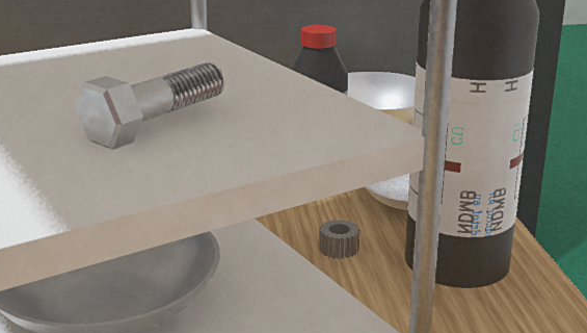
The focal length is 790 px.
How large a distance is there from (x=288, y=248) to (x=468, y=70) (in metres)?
0.179

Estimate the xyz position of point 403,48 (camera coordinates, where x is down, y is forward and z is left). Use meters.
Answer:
(-0.139, 0.932, -0.130)

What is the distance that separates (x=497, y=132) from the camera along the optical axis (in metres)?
0.506

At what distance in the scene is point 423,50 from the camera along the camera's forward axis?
1.676 ft

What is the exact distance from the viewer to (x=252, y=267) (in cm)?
54.1

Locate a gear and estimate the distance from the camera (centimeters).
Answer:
[339,238], 58.0 centimeters

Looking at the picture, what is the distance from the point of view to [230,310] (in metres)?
0.495

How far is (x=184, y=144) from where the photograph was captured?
0.397 metres

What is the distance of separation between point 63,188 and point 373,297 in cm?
25.9

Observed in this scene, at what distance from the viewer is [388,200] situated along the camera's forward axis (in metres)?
0.641

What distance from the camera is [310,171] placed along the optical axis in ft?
1.217

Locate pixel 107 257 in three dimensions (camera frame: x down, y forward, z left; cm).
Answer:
(3.7, 32.8, 7.7)

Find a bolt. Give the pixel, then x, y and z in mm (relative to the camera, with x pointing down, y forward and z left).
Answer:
(128,105), at (-29, 383, 80)

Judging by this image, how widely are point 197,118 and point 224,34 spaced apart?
1.586 ft

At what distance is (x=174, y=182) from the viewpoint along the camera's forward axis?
0.355 metres
